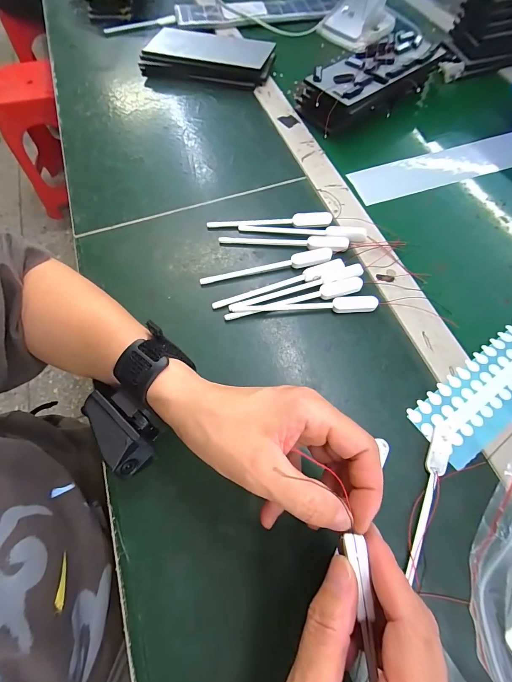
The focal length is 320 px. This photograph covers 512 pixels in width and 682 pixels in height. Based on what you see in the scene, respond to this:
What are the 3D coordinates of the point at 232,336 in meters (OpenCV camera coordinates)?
(-0.023, -0.004, 0.314)

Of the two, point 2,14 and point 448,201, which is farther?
point 2,14

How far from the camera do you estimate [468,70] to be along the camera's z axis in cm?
49.8

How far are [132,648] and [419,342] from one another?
1.094 ft

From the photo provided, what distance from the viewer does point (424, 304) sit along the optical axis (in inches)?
12.55

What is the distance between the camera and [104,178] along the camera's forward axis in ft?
1.36

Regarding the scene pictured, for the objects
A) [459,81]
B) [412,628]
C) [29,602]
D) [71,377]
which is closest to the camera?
[412,628]

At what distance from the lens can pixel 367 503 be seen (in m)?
0.17

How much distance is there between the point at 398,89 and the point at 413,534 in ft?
1.77

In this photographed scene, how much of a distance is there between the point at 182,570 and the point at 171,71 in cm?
67.4

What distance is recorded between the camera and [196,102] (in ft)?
1.60

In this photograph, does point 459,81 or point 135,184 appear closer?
point 135,184

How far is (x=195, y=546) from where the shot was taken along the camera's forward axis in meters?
0.24

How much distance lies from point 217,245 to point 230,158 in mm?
151

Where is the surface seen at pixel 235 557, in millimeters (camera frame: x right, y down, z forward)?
(-15, 163, 237)

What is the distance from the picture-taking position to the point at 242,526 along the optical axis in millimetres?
248

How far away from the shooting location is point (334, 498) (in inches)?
6.70

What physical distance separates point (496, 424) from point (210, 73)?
2.005 ft

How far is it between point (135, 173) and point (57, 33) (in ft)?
1.47

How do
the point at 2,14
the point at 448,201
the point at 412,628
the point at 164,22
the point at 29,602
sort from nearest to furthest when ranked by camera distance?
the point at 412,628 → the point at 29,602 → the point at 448,201 → the point at 164,22 → the point at 2,14

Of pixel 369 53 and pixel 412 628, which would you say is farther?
pixel 369 53

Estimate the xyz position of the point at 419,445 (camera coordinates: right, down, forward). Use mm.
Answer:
(138, 88, 266)

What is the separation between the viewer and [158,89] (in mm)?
509
